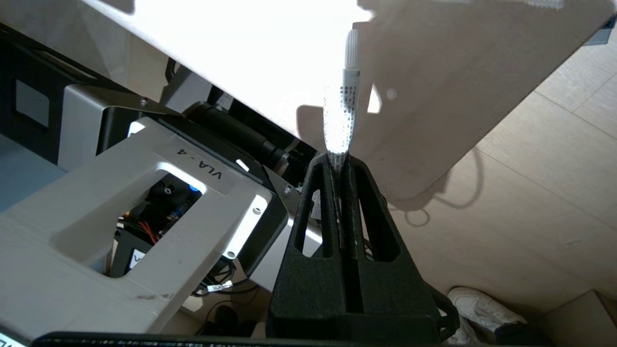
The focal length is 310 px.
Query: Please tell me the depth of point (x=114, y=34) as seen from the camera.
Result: About 40.9 inches from the camera.
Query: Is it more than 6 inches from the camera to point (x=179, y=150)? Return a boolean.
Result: True
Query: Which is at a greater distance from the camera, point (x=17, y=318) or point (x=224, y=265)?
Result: Point (x=224, y=265) is deeper.
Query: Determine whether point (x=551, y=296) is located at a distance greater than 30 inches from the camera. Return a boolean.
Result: True
